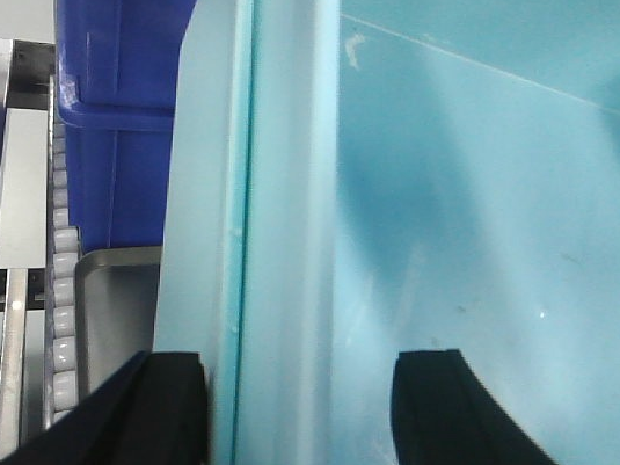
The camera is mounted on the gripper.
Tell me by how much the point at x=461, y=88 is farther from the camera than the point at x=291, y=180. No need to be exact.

approximately 140 mm

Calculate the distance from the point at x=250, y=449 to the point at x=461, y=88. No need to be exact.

approximately 191 mm

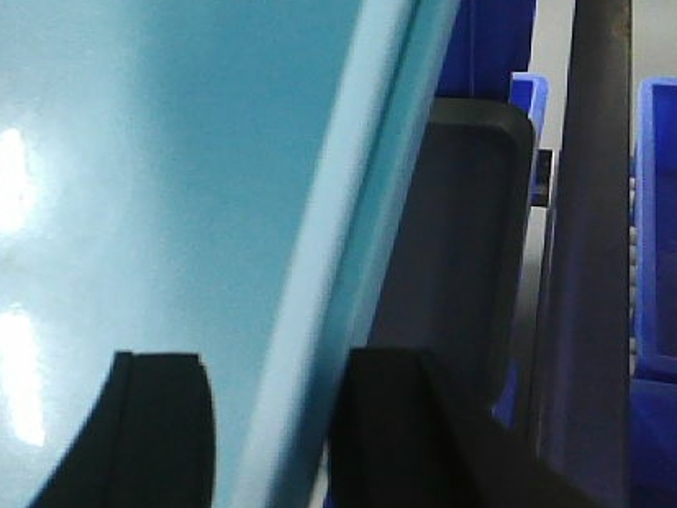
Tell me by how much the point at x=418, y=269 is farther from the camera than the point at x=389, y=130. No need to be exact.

approximately 335 mm

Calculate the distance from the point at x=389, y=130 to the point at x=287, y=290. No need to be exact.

approximately 32 mm

